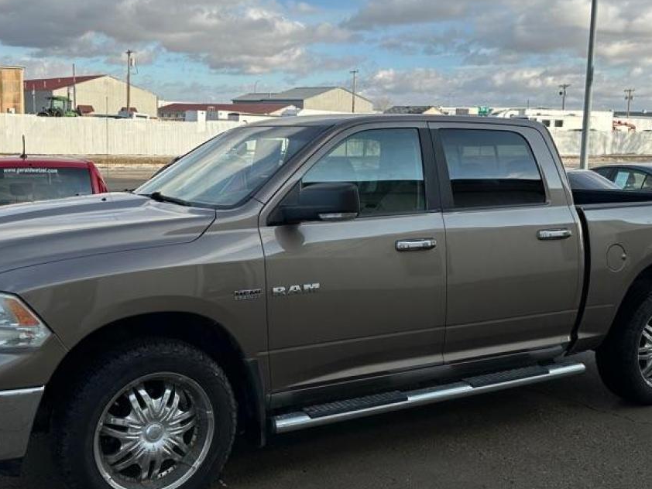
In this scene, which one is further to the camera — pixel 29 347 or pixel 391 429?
pixel 391 429

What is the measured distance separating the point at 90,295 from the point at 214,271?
59 cm

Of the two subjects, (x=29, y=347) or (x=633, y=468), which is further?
(x=633, y=468)

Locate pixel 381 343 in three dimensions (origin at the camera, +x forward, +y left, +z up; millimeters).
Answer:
(4532, -299, -534)

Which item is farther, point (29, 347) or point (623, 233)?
point (623, 233)

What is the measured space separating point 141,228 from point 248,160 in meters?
0.94

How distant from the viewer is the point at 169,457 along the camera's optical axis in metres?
3.97

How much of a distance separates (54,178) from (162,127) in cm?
4305

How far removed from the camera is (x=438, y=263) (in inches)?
183

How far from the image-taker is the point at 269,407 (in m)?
4.25

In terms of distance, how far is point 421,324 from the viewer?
4650mm

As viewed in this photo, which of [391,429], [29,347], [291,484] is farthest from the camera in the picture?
[391,429]

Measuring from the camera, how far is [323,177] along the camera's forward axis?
4.44m

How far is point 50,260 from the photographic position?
367cm

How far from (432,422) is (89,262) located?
262 centimetres

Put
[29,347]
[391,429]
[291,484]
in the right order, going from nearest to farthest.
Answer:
[29,347] → [291,484] → [391,429]

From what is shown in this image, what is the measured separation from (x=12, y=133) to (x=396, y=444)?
4457 centimetres

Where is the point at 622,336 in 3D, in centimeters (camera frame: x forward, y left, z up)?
(558, -197, -61)

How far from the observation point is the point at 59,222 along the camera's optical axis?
13.6 ft

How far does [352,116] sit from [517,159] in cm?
117

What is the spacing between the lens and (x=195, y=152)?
5.46m

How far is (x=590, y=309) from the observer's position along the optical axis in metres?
5.36

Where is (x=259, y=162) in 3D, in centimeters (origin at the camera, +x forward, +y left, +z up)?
(461, 37, 46)
